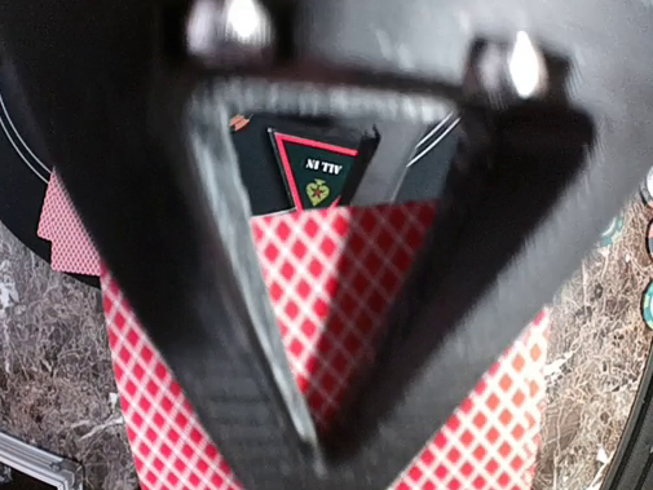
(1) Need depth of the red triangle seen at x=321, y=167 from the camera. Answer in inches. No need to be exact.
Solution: About 9 inches.
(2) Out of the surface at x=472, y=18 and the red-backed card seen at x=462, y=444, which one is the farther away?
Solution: The red-backed card seen at x=462, y=444, by depth.
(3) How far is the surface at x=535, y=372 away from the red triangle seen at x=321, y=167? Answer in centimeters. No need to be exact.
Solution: It's about 20 centimeters.
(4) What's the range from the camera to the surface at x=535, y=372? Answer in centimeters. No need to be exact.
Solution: I'd estimate 6 centimeters.
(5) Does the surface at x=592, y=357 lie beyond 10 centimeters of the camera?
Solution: yes
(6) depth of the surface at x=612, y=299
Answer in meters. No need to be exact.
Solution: About 0.25 meters from the camera.
